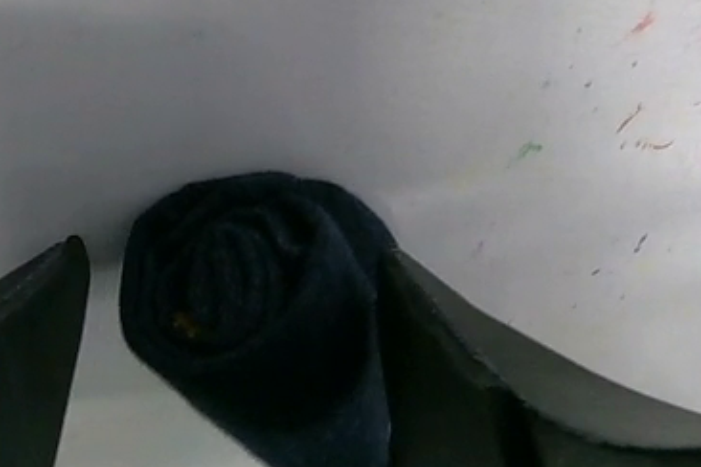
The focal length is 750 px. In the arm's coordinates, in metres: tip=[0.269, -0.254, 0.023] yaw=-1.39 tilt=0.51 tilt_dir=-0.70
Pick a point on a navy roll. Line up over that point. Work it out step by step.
Navy roll: at (248, 297)
Spot straight below the gripper: (229, 262)
Offset right in the image ~ -0.001 m
Offset up in the image ~ 0.000 m
Image right, in the arm's axes = (cos(yaw), sin(yaw)) = (cos(-1.39), sin(-1.39)) = (0.180, -0.984)
Image up, in the arm's axes = (-sin(yaw), cos(yaw)) = (0.984, 0.180)
Move = offset right * image right + offset up * image up = -0.001 * (0.180, -0.984) + 0.000 * (0.984, 0.180) = (0.000, 0.001) m
Target = tip + move = (0.269, -0.254) + (0.000, 0.001) = (0.269, -0.253) m
Length of the move = sqrt(0.000**2 + 0.001**2) = 0.001 m
Already lined up (within 0.02 m)? 0.001 < 0.02, so yes
